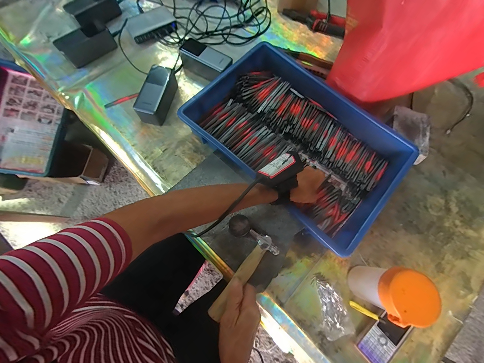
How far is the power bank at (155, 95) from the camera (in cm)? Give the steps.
Edge pixels: (167, 67), (145, 123)
True size ≈ 13.9 cm
Size in pixels = √((167 − 145)² + (123 − 67)²) = 60 px
Focal length ≈ 200 px
Distance = focal length × true size / size in pixels = 200 × 13.9 / 60 = 46.3 cm
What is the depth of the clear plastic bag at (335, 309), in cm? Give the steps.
Edge pixels: (317, 278), (341, 337)
True size ≈ 12.0 cm
Size in pixels = √((341 − 317)² + (337 − 278)²) = 64 px
Distance = focal length × true size / size in pixels = 200 × 12.0 / 64 = 37.5 cm
